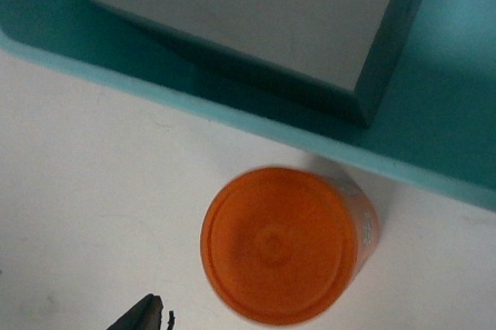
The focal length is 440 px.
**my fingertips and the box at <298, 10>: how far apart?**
76mm.

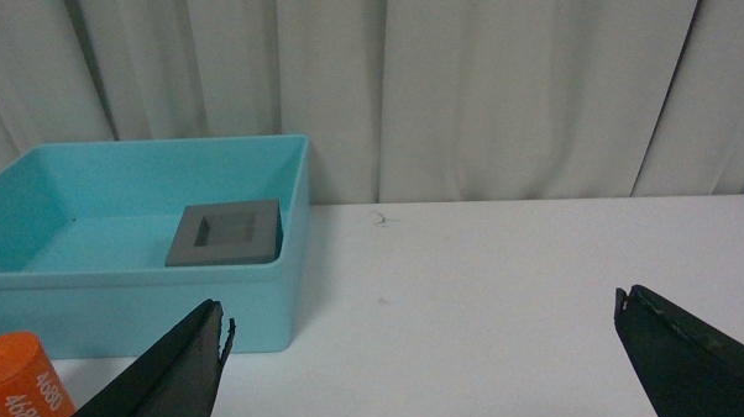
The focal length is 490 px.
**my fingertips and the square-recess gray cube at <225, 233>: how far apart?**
378mm.

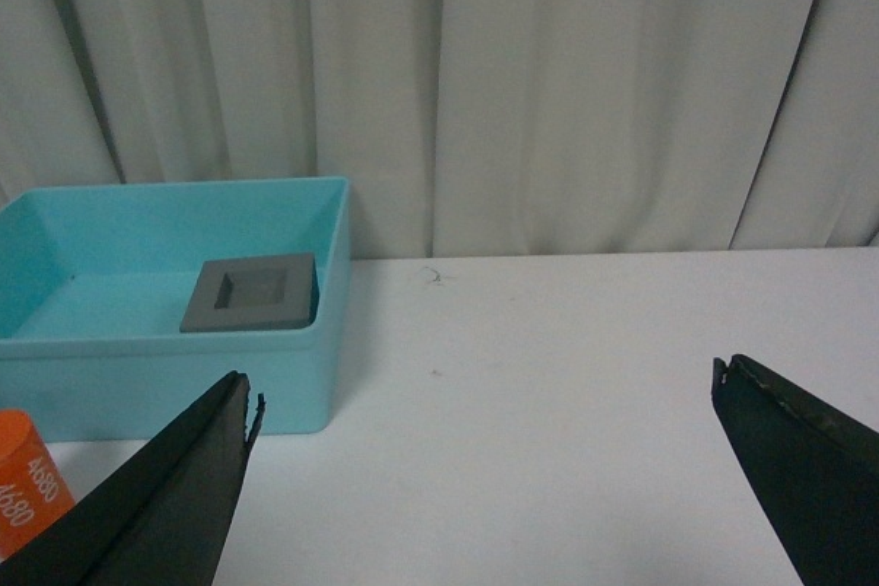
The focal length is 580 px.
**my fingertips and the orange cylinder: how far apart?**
330mm.

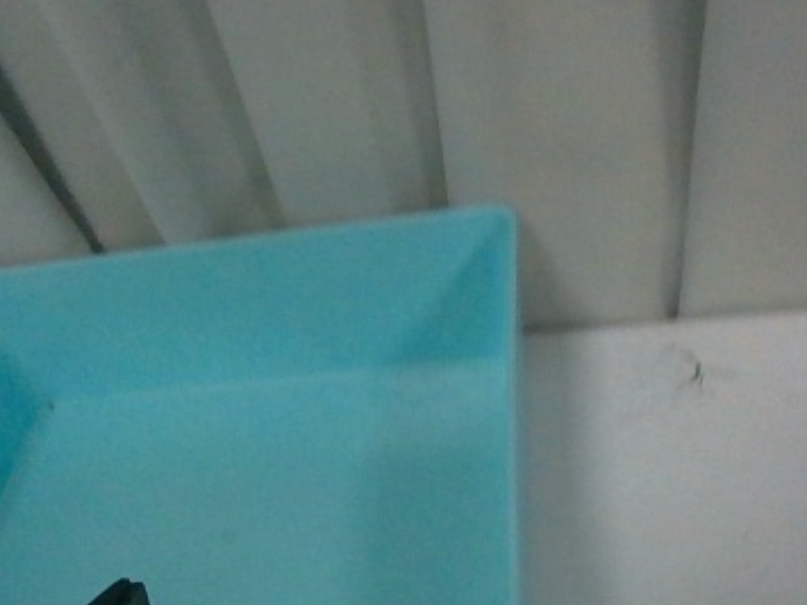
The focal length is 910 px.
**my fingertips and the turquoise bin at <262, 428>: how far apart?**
415mm.

